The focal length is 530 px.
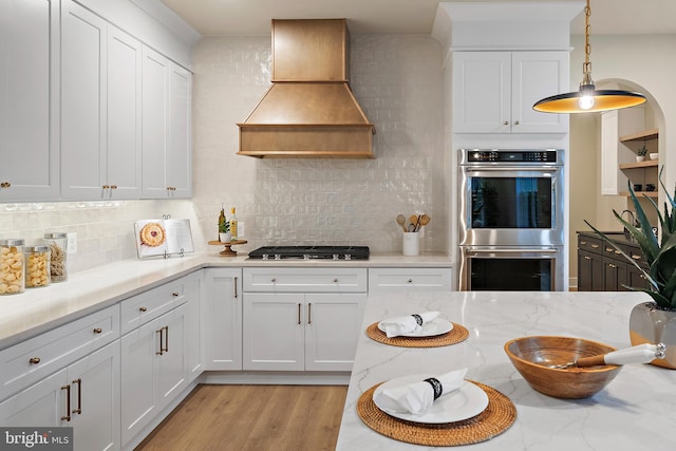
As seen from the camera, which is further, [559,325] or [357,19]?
[357,19]

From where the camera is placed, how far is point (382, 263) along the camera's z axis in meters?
3.77

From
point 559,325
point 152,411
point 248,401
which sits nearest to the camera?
point 559,325

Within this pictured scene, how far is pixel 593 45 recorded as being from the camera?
4.36 m

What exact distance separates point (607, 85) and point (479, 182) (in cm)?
277

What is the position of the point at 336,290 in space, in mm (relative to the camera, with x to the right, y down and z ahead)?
(-11, 469, 3799)

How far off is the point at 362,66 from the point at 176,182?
177 centimetres

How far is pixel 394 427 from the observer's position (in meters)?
1.07

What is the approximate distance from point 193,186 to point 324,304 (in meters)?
1.58

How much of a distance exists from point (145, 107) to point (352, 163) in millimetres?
1681

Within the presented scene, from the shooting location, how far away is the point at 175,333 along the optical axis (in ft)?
10.7

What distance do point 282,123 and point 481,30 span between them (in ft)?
5.15

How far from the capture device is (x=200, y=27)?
419 cm

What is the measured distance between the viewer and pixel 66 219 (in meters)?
3.17

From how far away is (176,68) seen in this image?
405 centimetres

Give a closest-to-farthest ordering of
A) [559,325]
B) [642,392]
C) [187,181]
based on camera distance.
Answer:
[642,392] < [559,325] < [187,181]

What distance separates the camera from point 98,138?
290 cm

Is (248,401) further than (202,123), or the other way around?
(202,123)

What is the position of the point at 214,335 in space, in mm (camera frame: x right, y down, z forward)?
(-890, 794, 3838)

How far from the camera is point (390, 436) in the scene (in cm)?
103

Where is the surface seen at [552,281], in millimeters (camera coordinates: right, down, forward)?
(1548, 403, 3822)

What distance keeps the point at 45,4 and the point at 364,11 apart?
213 cm

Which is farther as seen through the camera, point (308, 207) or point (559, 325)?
point (308, 207)
